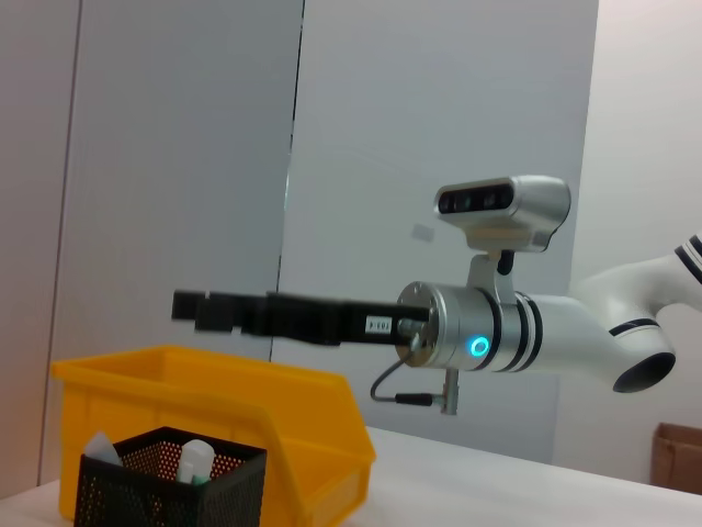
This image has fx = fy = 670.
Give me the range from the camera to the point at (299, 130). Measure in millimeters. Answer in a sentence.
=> The point at (299, 130) sits 947 millimeters from the camera.
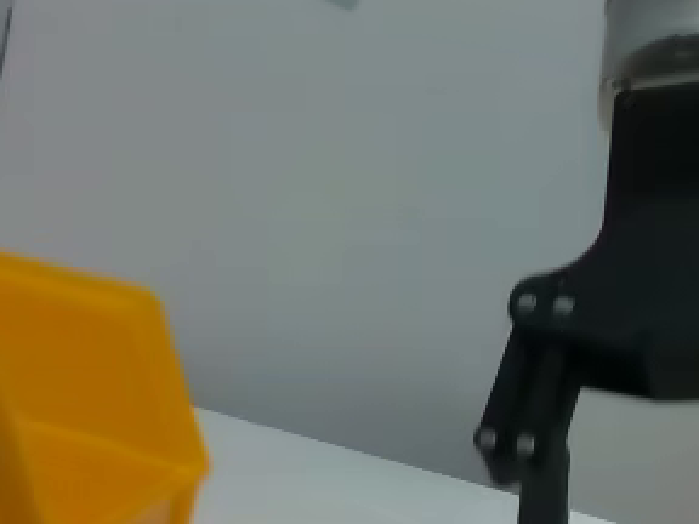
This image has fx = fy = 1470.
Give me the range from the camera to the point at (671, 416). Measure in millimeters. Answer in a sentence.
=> The point at (671, 416) sits 2820 millimeters from the camera.
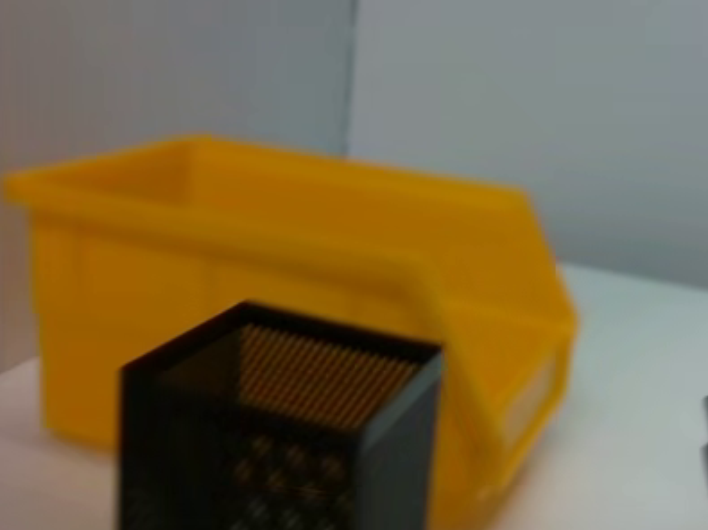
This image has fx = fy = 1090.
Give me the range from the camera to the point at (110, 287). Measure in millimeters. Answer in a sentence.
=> The point at (110, 287) sits 452 millimeters from the camera.
